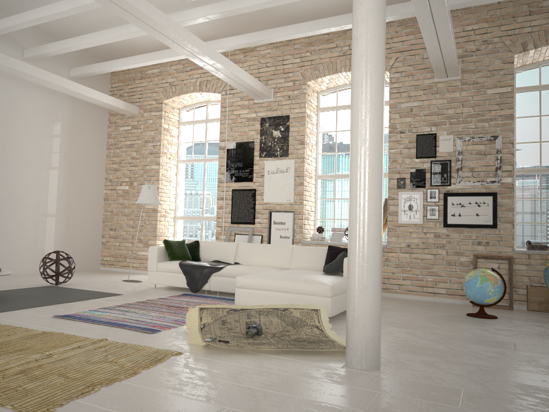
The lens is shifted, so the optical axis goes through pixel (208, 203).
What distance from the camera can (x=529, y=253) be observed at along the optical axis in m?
6.80

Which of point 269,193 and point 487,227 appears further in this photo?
point 269,193

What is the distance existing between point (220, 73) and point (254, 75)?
5.73ft

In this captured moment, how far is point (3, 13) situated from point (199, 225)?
5589mm

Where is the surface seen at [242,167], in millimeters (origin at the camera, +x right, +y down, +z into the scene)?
(656, -703, 9223)

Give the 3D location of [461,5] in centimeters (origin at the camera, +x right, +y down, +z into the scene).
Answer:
(341, -266, 643)

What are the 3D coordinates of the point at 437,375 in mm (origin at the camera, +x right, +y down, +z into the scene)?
(1566, 1173, 3266)

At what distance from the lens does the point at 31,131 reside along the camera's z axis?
30.4ft

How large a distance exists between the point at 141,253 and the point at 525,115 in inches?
293

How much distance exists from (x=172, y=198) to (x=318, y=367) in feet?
24.9

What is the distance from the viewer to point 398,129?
785cm

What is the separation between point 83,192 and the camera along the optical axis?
411 inches

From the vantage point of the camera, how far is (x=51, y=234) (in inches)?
382

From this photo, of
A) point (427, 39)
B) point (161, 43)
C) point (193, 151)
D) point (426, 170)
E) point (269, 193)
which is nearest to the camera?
point (427, 39)

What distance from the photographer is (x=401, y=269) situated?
7659 millimetres

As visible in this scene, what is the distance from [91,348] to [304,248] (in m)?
4.28

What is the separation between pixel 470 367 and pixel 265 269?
343cm

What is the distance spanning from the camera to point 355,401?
268cm

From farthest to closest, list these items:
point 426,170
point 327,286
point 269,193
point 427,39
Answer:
1. point 269,193
2. point 426,170
3. point 427,39
4. point 327,286

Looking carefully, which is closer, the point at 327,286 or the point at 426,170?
the point at 327,286

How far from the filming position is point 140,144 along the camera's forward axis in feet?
34.7

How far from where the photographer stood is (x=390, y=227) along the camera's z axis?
25.6ft

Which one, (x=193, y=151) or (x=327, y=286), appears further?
(x=193, y=151)
